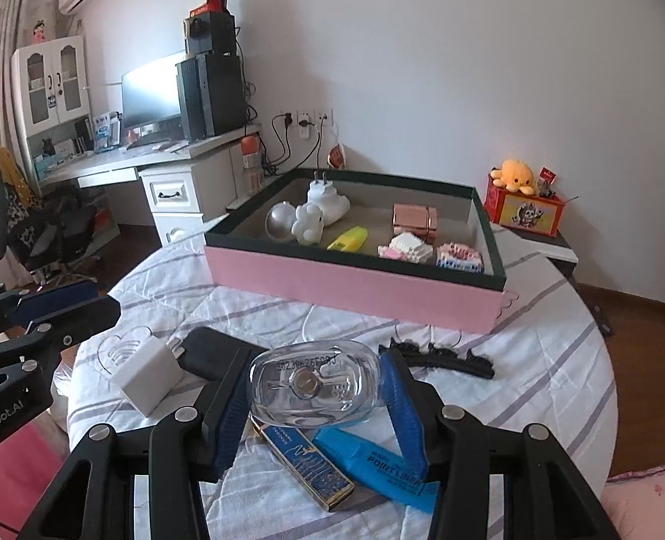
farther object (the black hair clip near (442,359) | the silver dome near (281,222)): the silver dome
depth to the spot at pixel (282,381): 9.8 centimetres
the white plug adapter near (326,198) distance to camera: 37.1 centimetres
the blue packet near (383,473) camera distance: 13.7 centimetres
